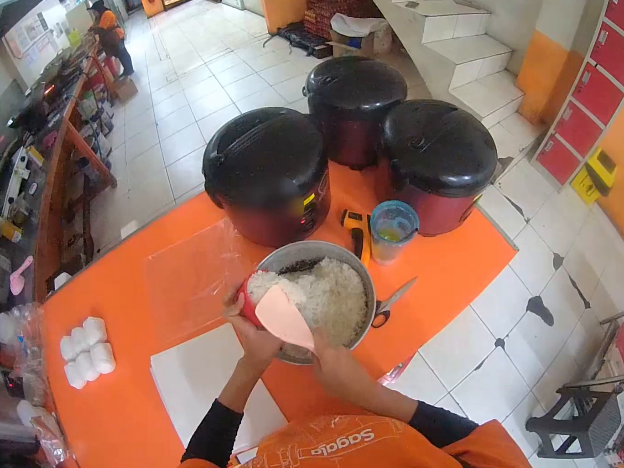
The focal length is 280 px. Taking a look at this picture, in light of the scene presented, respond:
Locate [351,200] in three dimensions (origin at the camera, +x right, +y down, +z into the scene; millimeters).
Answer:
(104, -86, 725)

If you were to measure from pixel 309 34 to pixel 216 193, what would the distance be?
278.5 cm

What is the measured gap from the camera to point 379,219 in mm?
532

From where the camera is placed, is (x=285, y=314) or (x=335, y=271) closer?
(x=285, y=314)

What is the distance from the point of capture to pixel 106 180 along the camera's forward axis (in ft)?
6.25

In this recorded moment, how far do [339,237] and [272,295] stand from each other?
0.32 metres

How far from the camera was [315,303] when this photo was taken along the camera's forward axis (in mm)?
556

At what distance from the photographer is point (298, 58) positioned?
2.50m

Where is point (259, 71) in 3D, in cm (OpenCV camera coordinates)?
(-53.9, -160.3, 242.5)

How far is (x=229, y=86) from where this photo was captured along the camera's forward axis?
7.835ft

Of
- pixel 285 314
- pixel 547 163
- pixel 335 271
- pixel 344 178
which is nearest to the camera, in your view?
pixel 285 314

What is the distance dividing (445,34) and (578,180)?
4.988 ft

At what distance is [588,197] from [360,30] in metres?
2.52

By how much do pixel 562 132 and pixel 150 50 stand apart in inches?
199.47

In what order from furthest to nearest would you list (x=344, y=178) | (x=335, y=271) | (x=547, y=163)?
(x=547, y=163)
(x=344, y=178)
(x=335, y=271)

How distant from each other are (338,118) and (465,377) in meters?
1.39

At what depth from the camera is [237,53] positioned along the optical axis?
2.62m

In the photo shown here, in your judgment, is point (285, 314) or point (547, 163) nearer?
point (285, 314)

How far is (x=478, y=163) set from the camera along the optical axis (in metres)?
0.50

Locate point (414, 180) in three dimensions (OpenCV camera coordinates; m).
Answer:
(0.205, -0.105, 0.529)

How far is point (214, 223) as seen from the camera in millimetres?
761

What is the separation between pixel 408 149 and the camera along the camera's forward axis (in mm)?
521

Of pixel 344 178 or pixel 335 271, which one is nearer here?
pixel 335 271
